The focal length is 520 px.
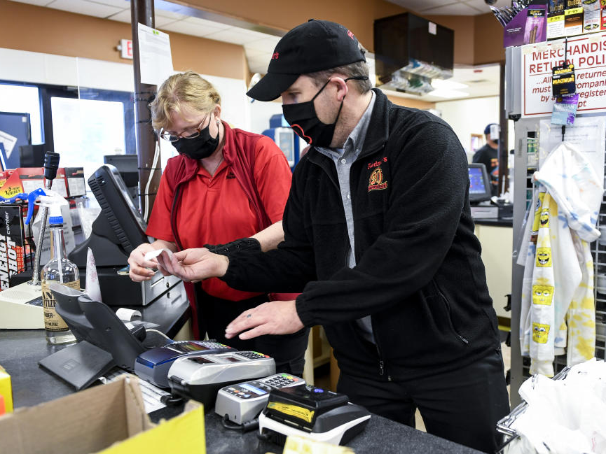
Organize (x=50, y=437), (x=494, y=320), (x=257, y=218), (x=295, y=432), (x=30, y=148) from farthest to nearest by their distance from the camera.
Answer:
(x=30, y=148) > (x=257, y=218) > (x=494, y=320) > (x=295, y=432) > (x=50, y=437)

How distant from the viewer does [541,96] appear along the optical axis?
93.8 inches

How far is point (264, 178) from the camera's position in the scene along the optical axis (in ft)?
6.42

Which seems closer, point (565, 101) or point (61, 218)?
point (61, 218)

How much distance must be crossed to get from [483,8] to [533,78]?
16.9 ft

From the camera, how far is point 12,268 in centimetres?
224

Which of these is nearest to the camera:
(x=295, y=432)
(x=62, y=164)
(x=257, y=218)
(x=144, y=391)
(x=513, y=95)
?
(x=295, y=432)

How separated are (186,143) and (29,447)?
1372 millimetres

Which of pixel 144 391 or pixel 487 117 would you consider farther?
pixel 487 117

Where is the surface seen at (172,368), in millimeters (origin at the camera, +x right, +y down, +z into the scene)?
(-275, 298, 1092)

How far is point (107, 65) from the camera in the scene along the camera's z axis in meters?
6.45

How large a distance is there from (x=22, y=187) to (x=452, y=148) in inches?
85.9

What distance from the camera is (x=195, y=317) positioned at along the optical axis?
2057mm

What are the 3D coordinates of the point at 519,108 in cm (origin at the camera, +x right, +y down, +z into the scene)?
(102, -56, 246)

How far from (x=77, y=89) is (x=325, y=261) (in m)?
5.81

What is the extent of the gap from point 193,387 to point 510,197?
5.33 m

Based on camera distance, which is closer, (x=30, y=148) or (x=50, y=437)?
(x=50, y=437)

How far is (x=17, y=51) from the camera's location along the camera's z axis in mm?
5687

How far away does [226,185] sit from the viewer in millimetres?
1972

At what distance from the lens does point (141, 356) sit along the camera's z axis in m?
1.19

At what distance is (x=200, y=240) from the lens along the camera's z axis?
2010 mm

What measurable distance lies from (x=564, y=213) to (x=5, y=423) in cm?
215

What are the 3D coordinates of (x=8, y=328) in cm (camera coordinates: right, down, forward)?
(-96, 33, 169)
